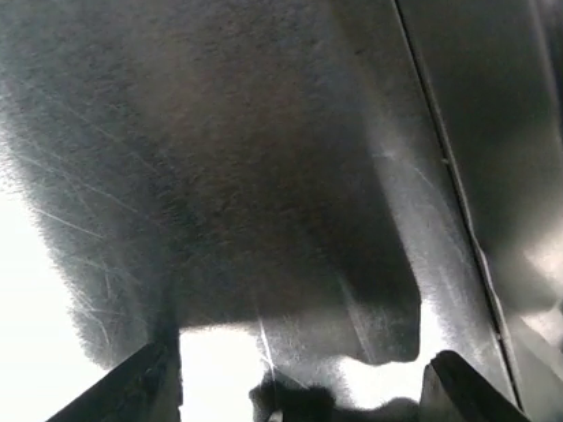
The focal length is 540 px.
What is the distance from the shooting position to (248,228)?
9.4cm

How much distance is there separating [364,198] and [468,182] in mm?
18

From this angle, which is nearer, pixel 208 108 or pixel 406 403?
pixel 208 108

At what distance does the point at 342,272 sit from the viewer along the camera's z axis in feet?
0.324

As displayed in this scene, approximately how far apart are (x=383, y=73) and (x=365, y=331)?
0.161 feet

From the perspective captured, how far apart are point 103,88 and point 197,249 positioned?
1.22 inches

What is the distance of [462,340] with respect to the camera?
0.352 feet

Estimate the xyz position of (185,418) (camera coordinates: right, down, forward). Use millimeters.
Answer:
(-19, 40, 106)

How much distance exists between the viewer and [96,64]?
82 millimetres

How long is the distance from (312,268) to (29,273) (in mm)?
49

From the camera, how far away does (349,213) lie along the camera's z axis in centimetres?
9.5

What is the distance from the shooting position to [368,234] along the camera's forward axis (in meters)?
0.097

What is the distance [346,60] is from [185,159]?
31 mm

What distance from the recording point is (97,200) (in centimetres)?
8.9

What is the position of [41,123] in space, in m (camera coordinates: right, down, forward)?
(-0.037, -0.014, 0.084)

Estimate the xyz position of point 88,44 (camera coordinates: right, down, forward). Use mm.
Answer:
(-29, -25, 81)

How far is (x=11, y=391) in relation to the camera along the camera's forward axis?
99 millimetres

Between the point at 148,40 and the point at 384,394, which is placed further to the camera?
the point at 384,394

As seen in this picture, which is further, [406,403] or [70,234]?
[406,403]

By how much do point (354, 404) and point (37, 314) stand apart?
63 millimetres

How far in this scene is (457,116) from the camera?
8.6 cm
